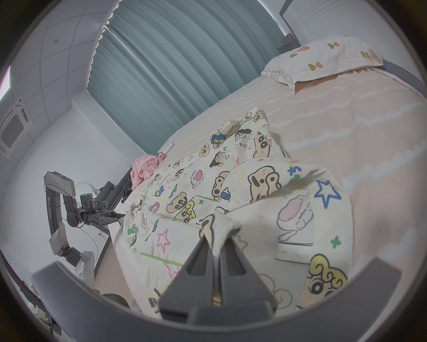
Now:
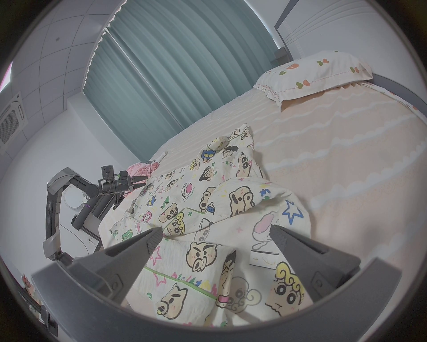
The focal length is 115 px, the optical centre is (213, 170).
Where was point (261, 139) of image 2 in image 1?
[277, 120]
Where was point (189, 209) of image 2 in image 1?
[200, 197]
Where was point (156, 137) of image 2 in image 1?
[163, 130]
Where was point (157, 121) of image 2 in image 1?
[163, 113]
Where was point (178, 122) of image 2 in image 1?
[184, 114]
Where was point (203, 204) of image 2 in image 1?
[216, 191]
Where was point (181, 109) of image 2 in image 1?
[187, 100]
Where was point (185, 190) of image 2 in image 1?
[194, 178]
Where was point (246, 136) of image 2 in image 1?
[259, 118]
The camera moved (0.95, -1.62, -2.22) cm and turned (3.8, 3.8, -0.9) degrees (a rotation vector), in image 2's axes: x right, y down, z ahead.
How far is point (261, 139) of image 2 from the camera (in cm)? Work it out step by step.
Match in image 1: (277, 120)
Lens distortion: too large to triangulate
Depth by eye ≈ 24.5 cm
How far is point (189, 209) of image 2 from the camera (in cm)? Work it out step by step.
Match in image 1: (200, 197)
Lens distortion: small
Corrected for the turn = (200, 197) rotated by (-3.8, -3.8, 0.9) degrees = (191, 205)
Shift in y = 205 - 209 = -4 px, too small to triangulate
Depth by eye ≈ 19.8 cm
